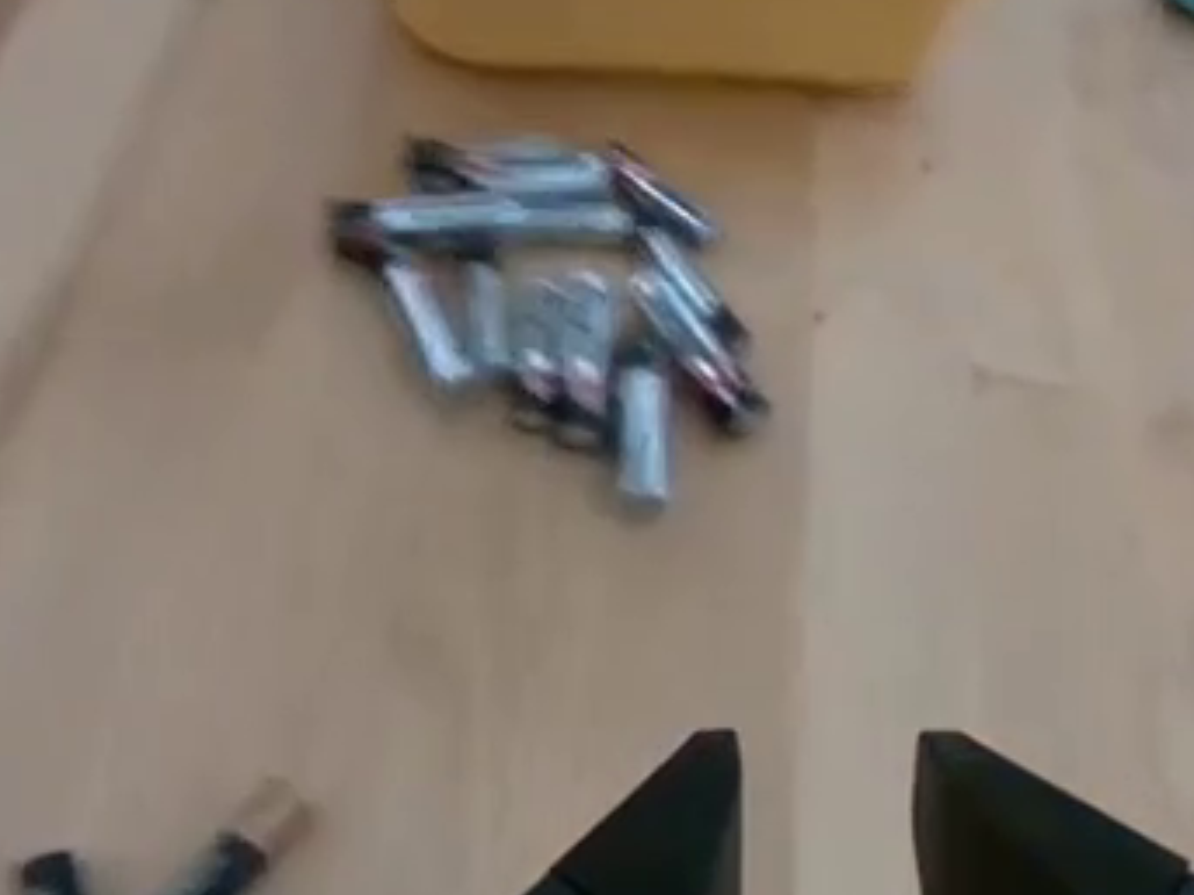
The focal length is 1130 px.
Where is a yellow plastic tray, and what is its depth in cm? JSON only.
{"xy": [812, 15], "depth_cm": 33.3}
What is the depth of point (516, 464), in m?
0.28
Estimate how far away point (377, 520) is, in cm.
26.5
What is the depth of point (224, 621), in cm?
24.5
